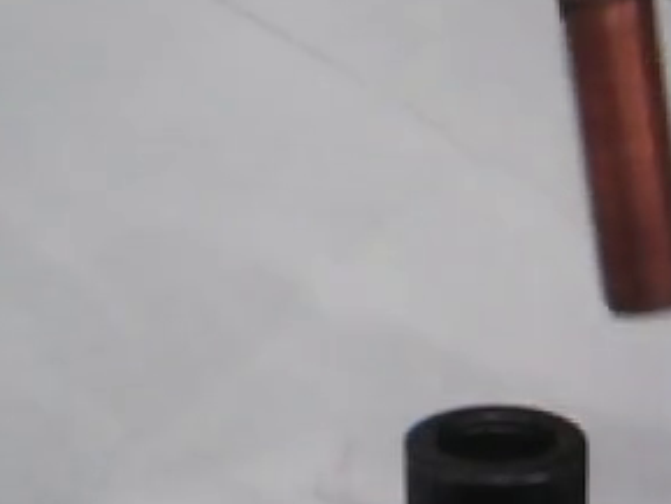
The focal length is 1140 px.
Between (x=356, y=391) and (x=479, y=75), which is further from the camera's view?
(x=479, y=75)

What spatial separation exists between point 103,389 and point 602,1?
12.74 inches

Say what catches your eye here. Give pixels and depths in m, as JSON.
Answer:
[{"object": "copper bolt", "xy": [625, 131], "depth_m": 0.133}]

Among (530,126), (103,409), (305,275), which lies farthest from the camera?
(530,126)

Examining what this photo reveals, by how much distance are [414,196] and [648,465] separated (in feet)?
0.625

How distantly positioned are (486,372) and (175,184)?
0.165m

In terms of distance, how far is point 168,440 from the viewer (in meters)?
0.414

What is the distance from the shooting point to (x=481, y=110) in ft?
2.134

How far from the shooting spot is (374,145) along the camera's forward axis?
2.069 ft

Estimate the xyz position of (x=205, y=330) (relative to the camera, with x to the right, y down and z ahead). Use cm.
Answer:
(-5.1, 3.2, 46.6)

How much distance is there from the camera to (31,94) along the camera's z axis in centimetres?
55.4

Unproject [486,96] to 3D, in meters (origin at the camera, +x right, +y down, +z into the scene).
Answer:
(0.085, -0.088, 0.646)

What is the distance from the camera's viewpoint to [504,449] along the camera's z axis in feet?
0.359

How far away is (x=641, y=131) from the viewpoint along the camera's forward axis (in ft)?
0.436

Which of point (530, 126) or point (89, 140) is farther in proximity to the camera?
point (530, 126)

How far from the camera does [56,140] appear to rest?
1.748 feet

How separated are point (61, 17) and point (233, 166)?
130mm

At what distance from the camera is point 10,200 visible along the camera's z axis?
0.489 m
